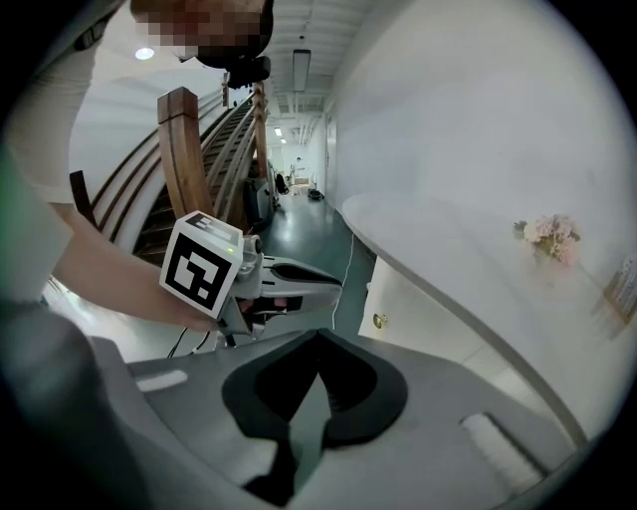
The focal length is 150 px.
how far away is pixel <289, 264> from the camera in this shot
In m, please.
0.20
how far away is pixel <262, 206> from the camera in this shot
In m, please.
1.99
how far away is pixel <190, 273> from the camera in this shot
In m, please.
0.10
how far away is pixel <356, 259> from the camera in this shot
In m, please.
1.50
